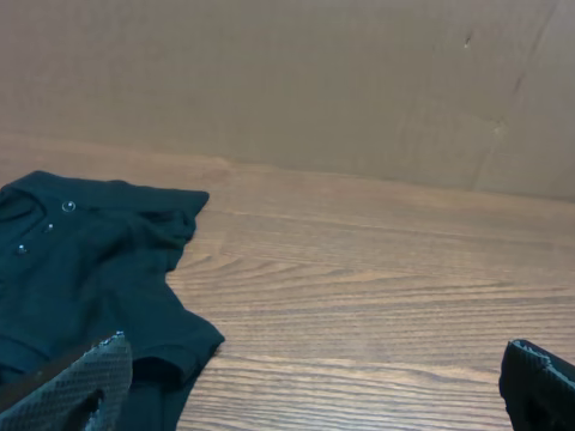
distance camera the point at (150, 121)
Maybe 58.6 cm.
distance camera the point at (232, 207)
Maybe 48.7 cm.
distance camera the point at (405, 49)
Maybe 52.2 cm.
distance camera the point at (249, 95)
Maybe 56.0 cm.
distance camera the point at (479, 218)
Maybe 54.9 cm.
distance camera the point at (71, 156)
Maybe 55.2 cm.
